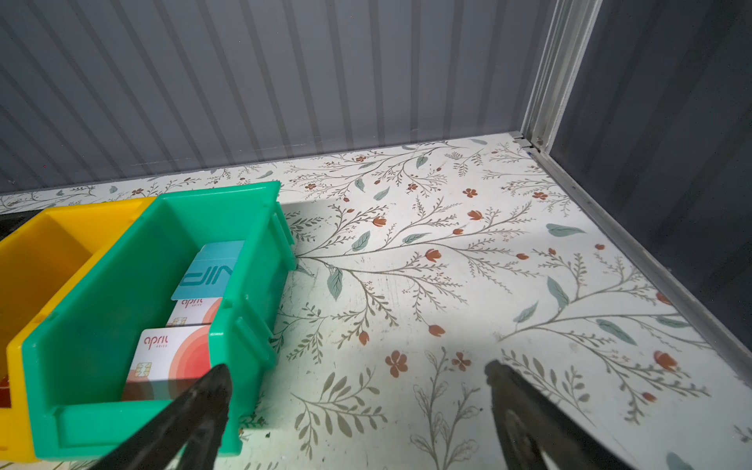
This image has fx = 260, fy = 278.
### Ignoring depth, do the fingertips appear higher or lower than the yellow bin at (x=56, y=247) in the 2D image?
lower

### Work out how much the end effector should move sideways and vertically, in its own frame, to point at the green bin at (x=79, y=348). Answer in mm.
181mm to the left, 48mm down

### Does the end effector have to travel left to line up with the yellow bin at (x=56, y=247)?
yes

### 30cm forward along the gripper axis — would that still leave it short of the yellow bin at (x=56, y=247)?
no

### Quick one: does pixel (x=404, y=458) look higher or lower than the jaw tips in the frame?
lower

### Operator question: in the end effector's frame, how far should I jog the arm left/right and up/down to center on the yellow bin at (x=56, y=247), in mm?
301mm to the left, 40mm down

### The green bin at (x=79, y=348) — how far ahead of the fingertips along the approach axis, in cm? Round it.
5cm

